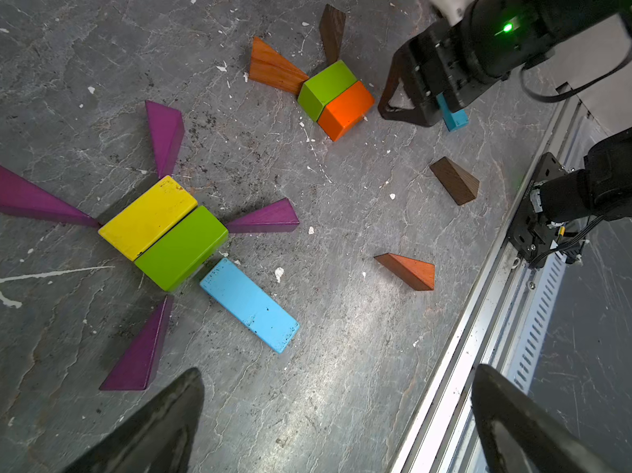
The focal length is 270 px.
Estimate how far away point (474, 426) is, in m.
0.30
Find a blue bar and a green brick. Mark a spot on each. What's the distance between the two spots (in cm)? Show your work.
Blue bar: pixel (226, 284), depth: about 22.2 cm
Green brick: pixel (175, 256), depth: about 19.9 cm
Difference in the image plane: about 3.6 cm
Depth difference = 22.2 - 19.9 = 2.3 cm
Total distance = sqrt(difference in the image plane^2 + depth difference^2) = sqrt(3.6^2 + 2.3^2) = 4.3 cm
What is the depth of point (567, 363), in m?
0.37
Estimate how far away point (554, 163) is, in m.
0.46
